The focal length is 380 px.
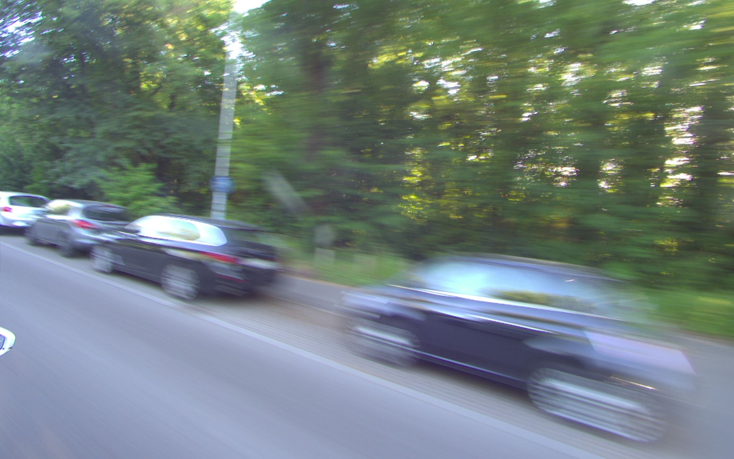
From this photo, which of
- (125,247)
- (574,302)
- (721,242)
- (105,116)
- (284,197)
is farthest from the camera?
(105,116)

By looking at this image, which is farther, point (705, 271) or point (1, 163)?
point (1, 163)

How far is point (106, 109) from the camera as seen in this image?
20.4 metres

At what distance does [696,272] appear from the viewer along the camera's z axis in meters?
16.0

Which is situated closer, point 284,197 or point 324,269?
point 324,269

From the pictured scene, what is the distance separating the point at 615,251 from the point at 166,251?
48.0 feet

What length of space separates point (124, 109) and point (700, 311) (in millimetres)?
25493

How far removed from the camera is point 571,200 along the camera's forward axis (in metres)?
13.4

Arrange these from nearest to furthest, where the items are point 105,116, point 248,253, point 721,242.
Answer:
point 248,253 < point 721,242 < point 105,116

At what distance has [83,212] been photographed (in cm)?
994

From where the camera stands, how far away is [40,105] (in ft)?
62.1

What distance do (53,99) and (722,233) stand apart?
31.4 metres

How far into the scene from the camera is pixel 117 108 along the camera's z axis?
67.8 ft

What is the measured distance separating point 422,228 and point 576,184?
7849 mm

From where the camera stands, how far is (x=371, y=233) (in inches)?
472

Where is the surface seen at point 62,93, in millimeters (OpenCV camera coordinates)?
(-15163, -6948, 18676)

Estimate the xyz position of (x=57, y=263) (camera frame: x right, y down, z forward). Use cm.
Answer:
(-757, 56, 919)

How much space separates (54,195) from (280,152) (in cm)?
1963

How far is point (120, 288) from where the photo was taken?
723cm

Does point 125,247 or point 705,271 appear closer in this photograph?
point 125,247

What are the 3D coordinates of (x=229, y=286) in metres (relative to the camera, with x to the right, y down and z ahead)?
(-2.36, 0.76, 6.40)

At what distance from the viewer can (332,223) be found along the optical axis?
39.5ft

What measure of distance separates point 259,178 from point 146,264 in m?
4.84
